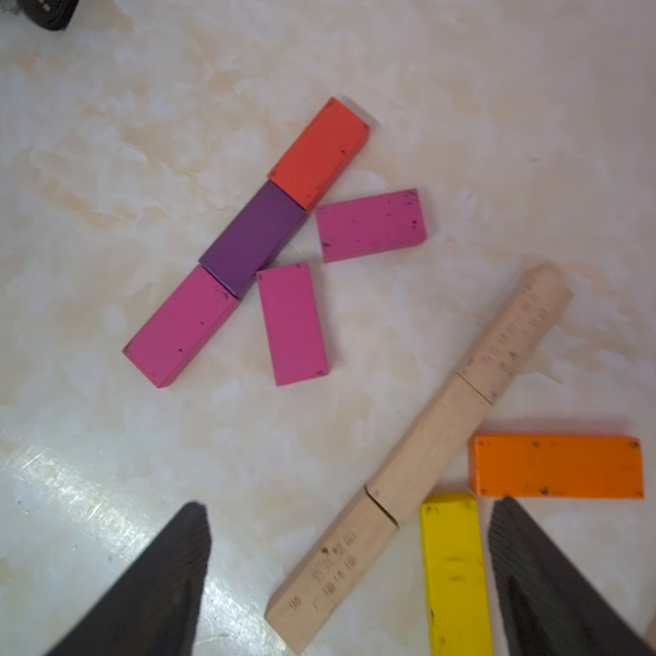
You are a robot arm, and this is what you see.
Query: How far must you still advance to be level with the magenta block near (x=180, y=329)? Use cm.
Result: 12.9 cm
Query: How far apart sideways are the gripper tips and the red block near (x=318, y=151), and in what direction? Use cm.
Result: 1.6 cm left
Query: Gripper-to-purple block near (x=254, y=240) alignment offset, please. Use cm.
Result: 5.2 cm left, 0.7 cm up
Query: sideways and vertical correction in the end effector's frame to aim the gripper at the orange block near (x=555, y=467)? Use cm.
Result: 11.1 cm right, 8.8 cm down
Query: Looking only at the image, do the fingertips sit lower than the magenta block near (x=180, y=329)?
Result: yes
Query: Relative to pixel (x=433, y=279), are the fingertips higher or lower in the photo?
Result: lower
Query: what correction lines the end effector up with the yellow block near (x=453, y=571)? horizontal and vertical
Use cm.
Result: 5.5 cm right, 12.5 cm down
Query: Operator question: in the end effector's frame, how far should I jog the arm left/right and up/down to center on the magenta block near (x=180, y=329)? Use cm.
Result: 9.0 cm left, 3.1 cm down
